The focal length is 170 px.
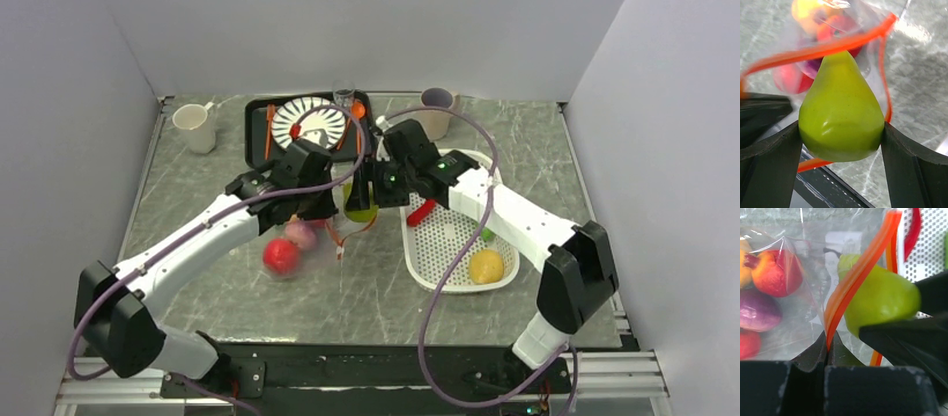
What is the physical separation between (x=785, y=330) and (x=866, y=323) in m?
0.205

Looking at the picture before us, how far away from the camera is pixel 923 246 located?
37.2 cm

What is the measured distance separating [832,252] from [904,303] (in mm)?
210

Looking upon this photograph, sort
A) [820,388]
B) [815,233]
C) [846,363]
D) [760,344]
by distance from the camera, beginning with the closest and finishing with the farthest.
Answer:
[820,388] → [846,363] → [760,344] → [815,233]

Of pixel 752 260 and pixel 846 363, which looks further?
pixel 752 260

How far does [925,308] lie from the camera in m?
0.178

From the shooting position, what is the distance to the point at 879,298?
0.451 feet

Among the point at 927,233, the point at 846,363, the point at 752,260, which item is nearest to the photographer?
the point at 846,363

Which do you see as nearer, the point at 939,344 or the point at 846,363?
the point at 846,363

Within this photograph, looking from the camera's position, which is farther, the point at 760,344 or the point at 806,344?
the point at 806,344

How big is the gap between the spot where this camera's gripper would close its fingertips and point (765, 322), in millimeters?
129

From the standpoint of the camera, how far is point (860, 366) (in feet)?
0.109

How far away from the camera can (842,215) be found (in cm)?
30.5

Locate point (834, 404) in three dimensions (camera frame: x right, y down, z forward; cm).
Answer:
(-0.2, 1.6, 2.9)

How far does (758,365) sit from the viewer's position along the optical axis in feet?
0.107

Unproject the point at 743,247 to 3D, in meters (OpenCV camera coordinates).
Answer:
(-0.139, -0.089, 0.227)

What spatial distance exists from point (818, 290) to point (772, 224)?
0.131 m

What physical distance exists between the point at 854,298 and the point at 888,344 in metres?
0.047

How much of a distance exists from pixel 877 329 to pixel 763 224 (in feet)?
0.829

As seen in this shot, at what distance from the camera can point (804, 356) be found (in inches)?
3.36

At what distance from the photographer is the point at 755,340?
9.78 inches

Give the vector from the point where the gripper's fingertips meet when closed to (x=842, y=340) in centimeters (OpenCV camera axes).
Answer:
(0.9, 3.9, 20.0)

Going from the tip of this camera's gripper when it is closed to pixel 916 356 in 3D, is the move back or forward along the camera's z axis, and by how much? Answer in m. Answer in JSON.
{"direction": "back", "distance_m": 0.030}

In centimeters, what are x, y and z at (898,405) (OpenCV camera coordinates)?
(0.9, 1.6, 2.9)

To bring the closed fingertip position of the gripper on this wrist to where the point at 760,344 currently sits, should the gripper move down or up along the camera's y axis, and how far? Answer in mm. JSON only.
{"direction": "down", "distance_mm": 34}

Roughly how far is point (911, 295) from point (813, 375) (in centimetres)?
12.4

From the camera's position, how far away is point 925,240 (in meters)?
0.371
